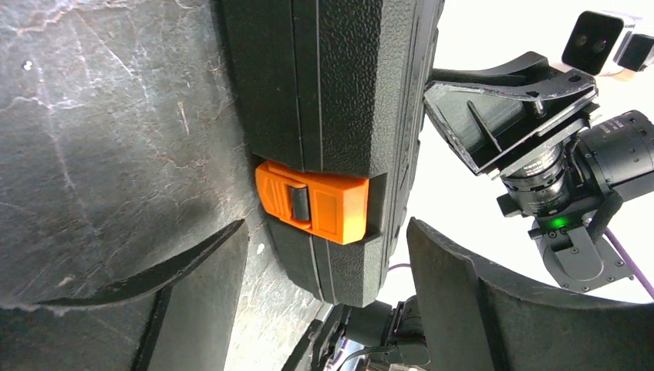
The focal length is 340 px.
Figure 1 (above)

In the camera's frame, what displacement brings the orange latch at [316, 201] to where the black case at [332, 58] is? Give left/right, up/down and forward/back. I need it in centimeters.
0.7 centimeters to the right, 4.8 centimeters up, 4.1 centimeters back
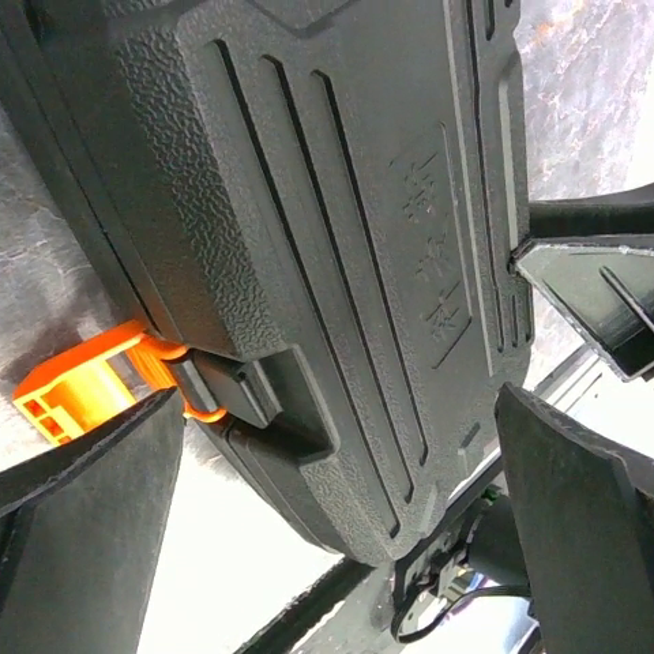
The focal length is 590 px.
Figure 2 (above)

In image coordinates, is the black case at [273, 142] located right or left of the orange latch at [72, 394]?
right
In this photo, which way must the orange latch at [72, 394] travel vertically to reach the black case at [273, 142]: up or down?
up
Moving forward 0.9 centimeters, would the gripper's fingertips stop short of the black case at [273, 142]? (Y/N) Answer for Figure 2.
Y
